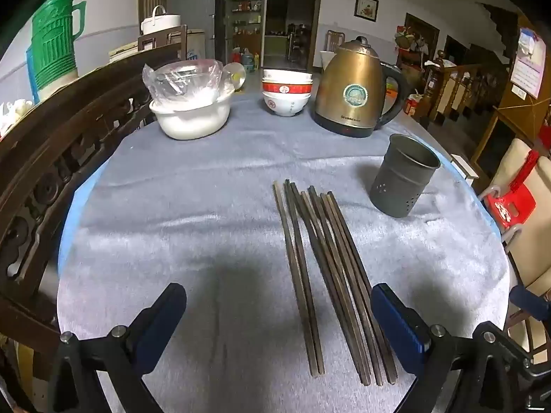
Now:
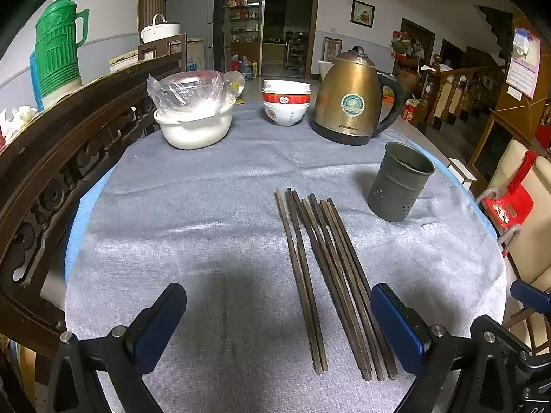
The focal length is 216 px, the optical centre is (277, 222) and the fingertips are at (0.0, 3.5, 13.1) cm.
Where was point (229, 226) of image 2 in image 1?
[224, 220]
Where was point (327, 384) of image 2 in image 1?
[323, 388]
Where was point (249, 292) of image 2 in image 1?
[244, 289]
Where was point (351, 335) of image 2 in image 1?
[350, 336]
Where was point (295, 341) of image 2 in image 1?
[291, 343]
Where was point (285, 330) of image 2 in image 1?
[281, 331]
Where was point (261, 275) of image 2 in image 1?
[257, 272]
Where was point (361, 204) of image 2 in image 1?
[363, 198]
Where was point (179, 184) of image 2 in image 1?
[173, 176]
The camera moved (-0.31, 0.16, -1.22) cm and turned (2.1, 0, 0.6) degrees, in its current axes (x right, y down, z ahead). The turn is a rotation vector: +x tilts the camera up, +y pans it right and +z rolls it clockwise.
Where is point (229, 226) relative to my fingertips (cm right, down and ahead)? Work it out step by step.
Same point in image 1: (224, 220)
Lens distortion: small
With the camera's turn undone = (224, 220) rotated by (-2.1, 0, -0.6) degrees = (224, 228)
Shift in x = 224 - 229 = -5 px, too small to triangulate
Depth: about 23.9 cm
Right of the camera = (x - centre x) * depth / focal length = (229 - 277) * 23.9 / 216 = -5.3 cm
Down from the camera = (y - centre y) * depth / focal length = (226 - 222) * 23.9 / 216 = 0.4 cm
Offset = (right, down, depth) - fingertips = (-5.3, 0.4, 23.9) - (0.0, 3.5, 13.1) = (-5.3, -3.1, 10.8) cm
Between the fingers? no
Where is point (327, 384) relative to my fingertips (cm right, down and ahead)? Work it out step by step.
Same point in image 1: (323, 388)
Lens distortion: too large to triangulate
Depth: about 13.6 cm
Right of the camera: about 4.1 cm
Down from the camera: about 13.2 cm
Offset = (right, down, depth) - fingertips = (4.1, 13.2, 13.6) - (0.0, 3.5, 13.1) = (4.1, 9.7, 0.5) cm
Between the fingers? no
